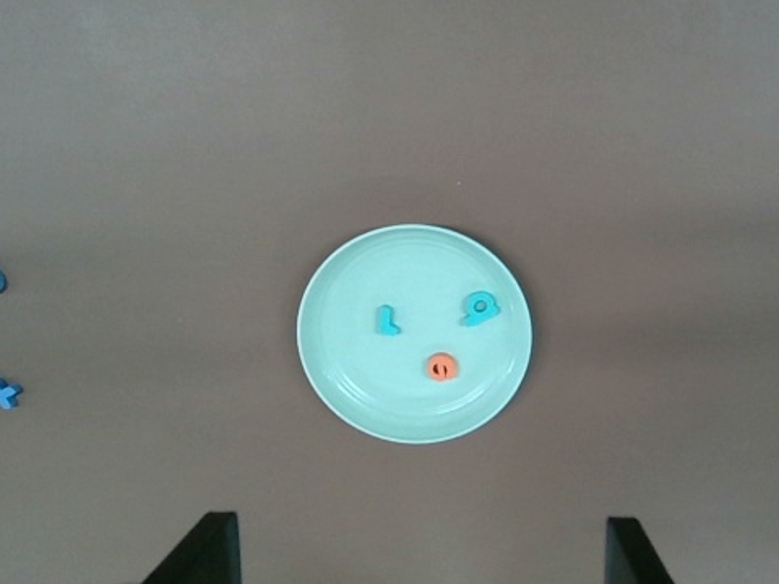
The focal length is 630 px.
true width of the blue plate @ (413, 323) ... 19.8 cm
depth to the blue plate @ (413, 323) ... 55.0 cm
